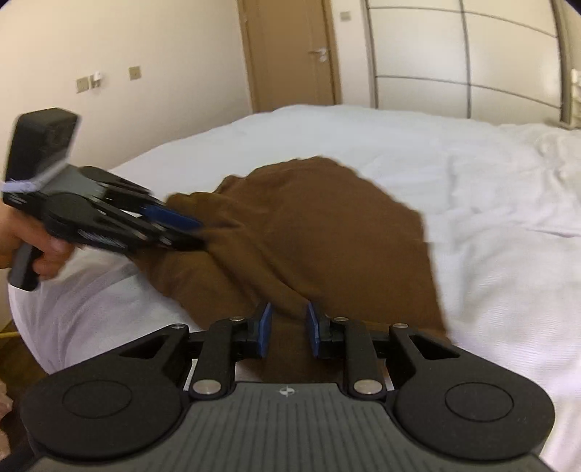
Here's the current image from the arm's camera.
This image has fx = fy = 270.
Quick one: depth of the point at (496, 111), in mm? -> 1403
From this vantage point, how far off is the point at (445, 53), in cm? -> 137.9
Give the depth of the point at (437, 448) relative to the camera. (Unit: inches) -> 1.4
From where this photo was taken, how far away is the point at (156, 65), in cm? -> 134.8
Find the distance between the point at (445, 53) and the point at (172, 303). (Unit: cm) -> 228.9
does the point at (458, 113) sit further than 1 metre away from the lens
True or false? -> true
